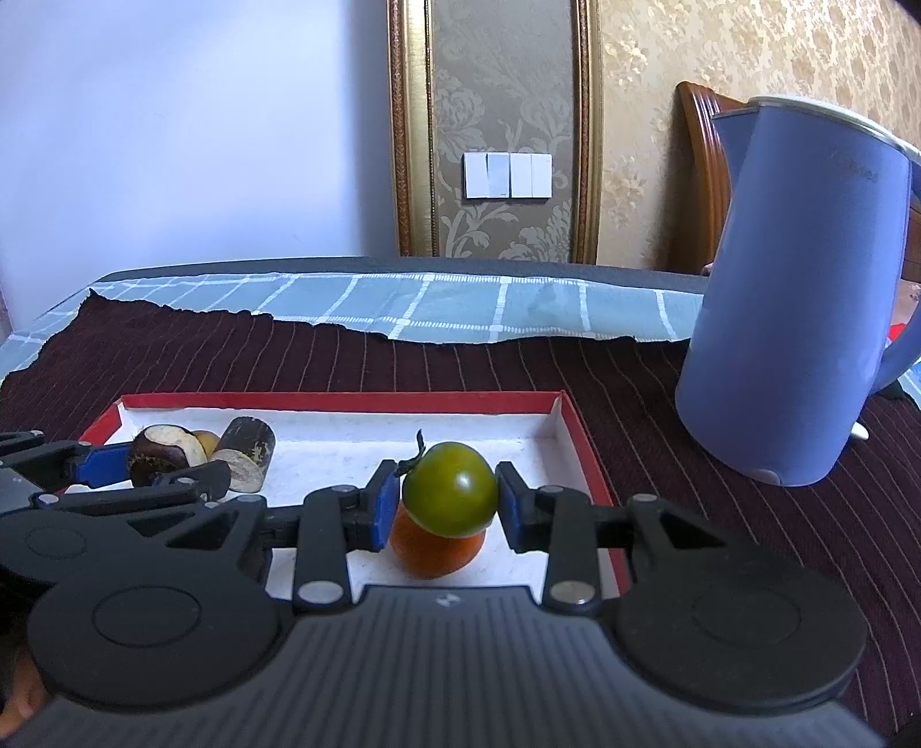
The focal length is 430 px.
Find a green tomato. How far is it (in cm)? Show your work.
Location: (449, 489)
Opposite edges: (420, 457), (484, 528)
Apparent size = sqrt((484 - 420)**2 + (528 - 457)**2) = 96 px
Physical size ~ 2.9 cm
Depth = focal length * physical size / apparent size = 430 * 2.9 / 96 = 13.0 cm
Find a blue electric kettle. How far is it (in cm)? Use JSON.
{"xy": [788, 354], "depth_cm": 18.4}
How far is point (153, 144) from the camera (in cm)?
69.8
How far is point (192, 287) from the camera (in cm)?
54.5
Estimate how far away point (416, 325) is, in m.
0.408
